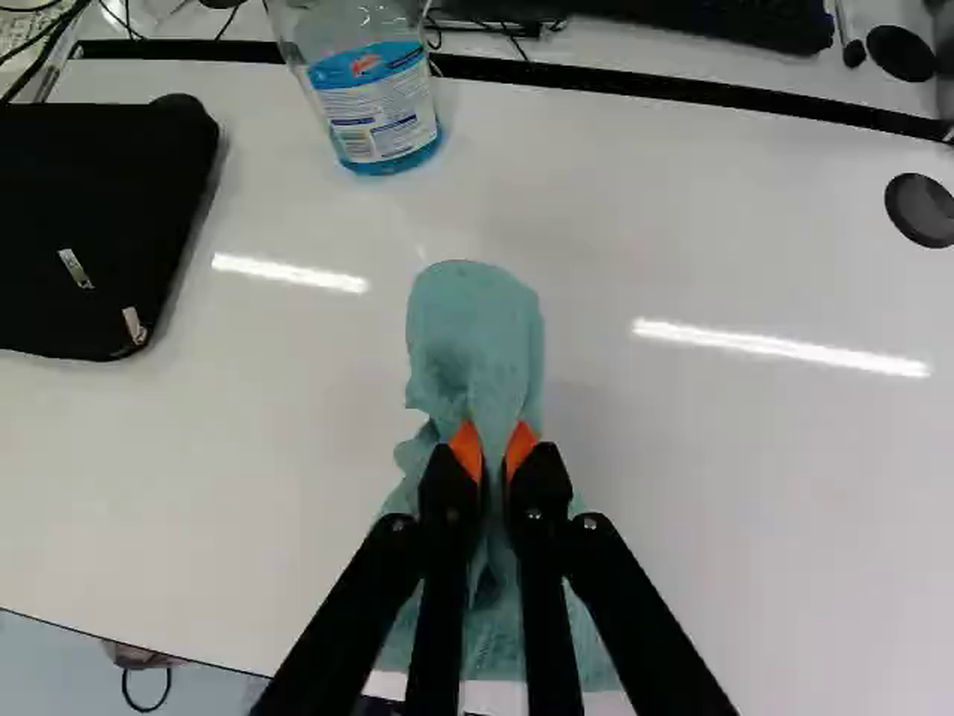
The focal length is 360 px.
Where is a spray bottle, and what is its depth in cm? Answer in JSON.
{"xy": [373, 88], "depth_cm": 28.3}
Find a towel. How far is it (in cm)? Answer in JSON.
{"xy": [476, 336], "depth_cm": 14.6}
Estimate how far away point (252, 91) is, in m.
0.394
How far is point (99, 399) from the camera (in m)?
0.307
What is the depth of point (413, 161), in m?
0.363
